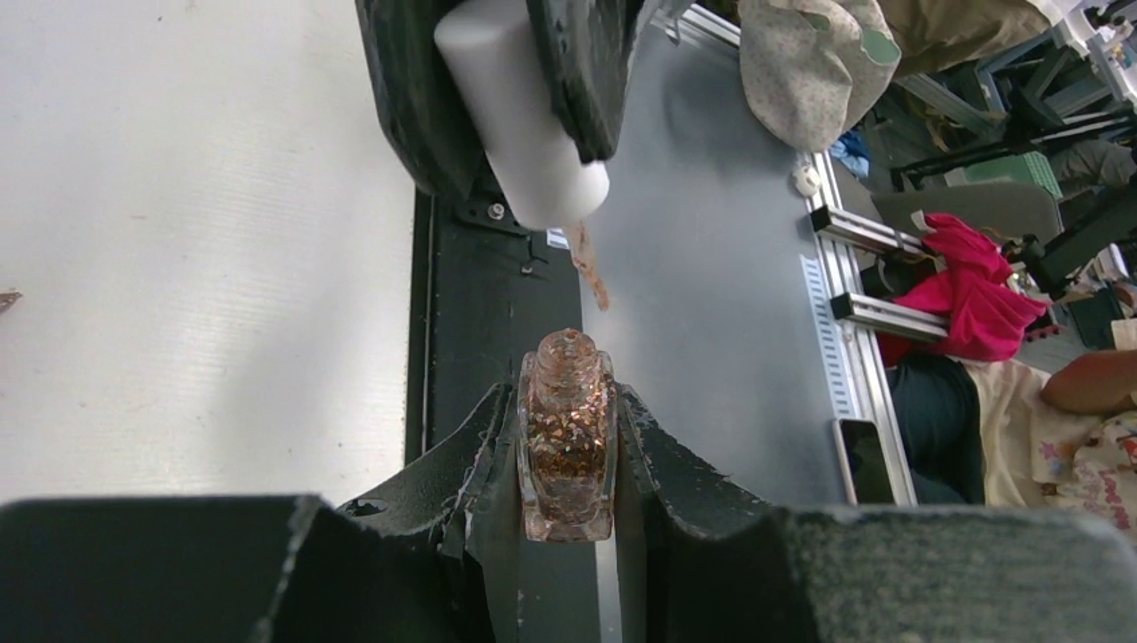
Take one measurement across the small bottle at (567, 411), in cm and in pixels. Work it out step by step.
Real size ~ 4.8 cm
Endpoints: (567, 330), (567, 541)
Size in pixels = 541 - 330 = 211 px
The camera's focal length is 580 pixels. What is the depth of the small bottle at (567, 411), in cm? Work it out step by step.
Depth = focal length * real size / size in pixels = 580 * 4.8 / 211 = 13.2 cm
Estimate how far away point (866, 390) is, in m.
0.701
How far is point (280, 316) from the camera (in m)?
0.375
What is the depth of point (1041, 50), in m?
2.847
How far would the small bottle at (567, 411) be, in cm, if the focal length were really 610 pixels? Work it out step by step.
Depth = focal length * real size / size in pixels = 610 * 4.8 / 211 = 13.9 cm
